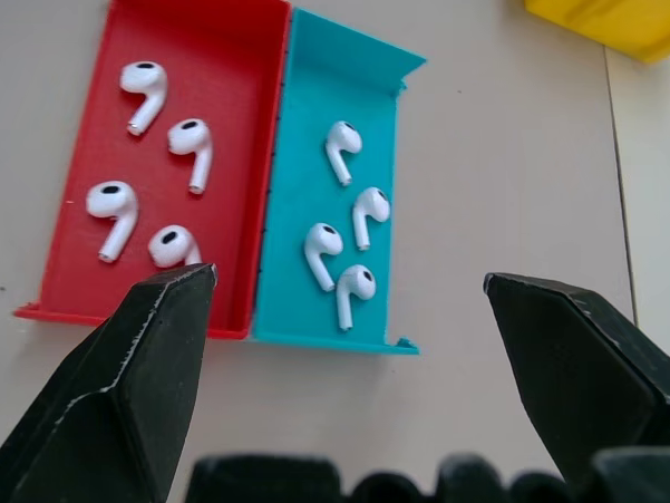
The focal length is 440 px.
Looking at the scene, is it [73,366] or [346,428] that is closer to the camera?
[73,366]

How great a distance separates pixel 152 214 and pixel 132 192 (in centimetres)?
1.2

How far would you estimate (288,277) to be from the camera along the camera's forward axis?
199 millimetres

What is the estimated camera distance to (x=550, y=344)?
7.9 centimetres

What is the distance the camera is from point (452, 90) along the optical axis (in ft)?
0.884

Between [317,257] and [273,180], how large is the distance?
0.147 feet

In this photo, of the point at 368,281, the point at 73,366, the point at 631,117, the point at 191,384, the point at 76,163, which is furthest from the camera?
the point at 631,117

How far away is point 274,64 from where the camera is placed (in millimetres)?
200

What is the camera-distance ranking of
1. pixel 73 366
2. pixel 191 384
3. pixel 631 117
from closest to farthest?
pixel 73 366, pixel 191 384, pixel 631 117

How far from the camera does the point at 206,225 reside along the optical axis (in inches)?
7.40

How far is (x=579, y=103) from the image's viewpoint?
1.049 ft

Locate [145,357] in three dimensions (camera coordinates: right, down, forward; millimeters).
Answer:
(-28, 15, 63)

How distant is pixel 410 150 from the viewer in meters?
0.247

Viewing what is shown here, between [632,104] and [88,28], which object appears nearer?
[88,28]

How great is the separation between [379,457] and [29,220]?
0.575 ft

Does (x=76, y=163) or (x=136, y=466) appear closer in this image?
(x=136, y=466)

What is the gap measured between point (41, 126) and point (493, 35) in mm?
273

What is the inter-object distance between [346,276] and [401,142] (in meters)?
0.088

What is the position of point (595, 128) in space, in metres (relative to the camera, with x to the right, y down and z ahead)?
(0.188, -0.088, 0.321)

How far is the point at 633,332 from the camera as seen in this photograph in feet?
0.222

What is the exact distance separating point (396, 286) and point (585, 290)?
0.149 m

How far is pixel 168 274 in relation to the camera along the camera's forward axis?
8.8 centimetres

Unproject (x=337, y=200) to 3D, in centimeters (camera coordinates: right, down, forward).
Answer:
(0.1, -2.5, 21.9)
